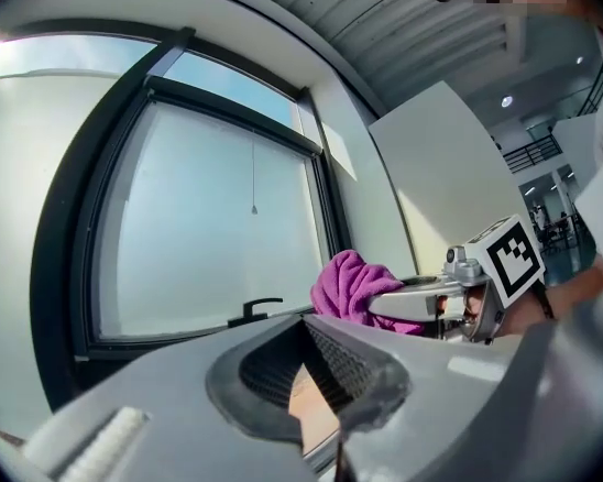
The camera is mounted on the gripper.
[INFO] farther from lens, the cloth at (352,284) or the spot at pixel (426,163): The spot at pixel (426,163)
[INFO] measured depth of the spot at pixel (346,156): 0.791 meters
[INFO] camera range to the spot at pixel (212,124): 0.550 meters
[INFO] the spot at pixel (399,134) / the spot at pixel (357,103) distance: 0.452 meters
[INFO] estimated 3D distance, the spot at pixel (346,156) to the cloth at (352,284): 0.814 meters
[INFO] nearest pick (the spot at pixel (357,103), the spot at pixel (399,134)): The spot at pixel (399,134)
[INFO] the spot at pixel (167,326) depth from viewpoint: 0.346 meters
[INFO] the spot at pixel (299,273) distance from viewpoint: 0.710 meters
